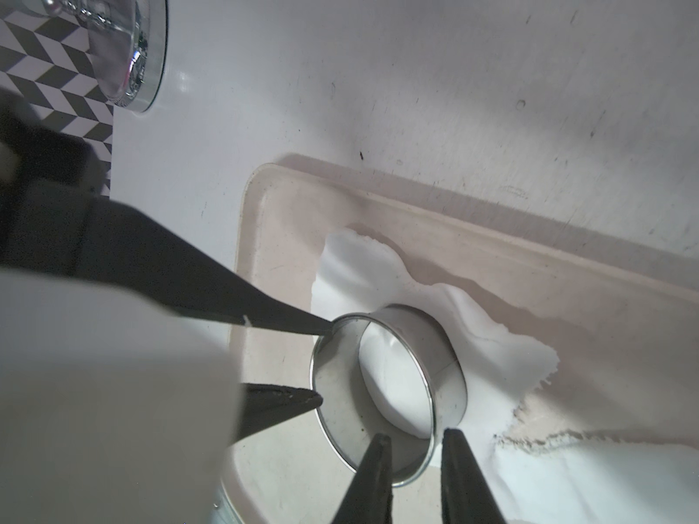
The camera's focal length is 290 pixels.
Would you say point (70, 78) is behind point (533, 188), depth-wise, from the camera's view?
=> yep
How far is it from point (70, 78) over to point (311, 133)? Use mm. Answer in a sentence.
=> In the real scene, point (70, 78) and point (311, 133) are separated by 422 mm, point to point.
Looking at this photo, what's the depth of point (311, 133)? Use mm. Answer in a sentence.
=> The distance from the camera to point (311, 133) is 190 mm.
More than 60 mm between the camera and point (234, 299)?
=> yep
